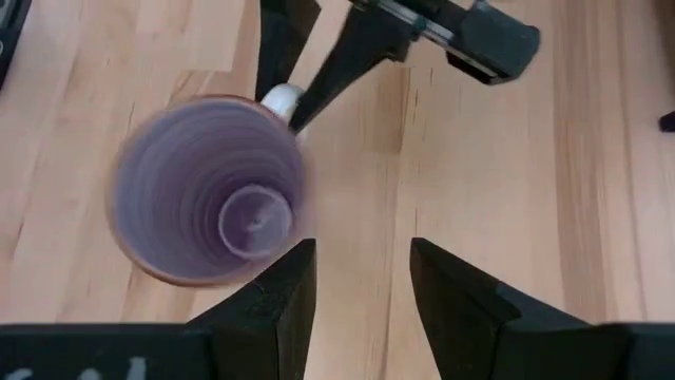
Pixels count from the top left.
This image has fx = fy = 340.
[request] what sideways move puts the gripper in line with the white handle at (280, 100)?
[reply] Estimate: 1.5 in left.
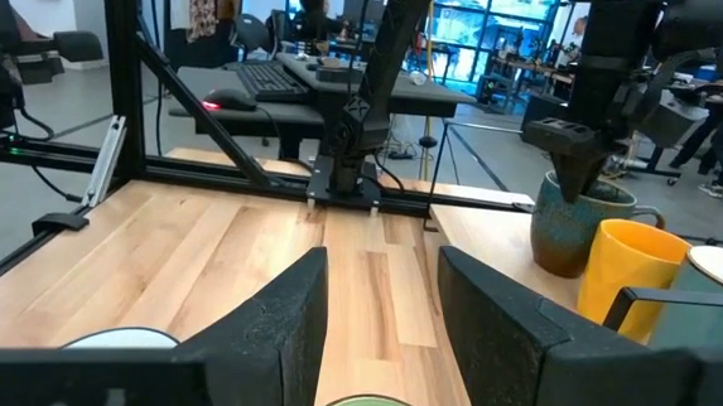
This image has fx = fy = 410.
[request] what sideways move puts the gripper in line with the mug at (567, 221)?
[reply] Estimate: 9.6 in right.
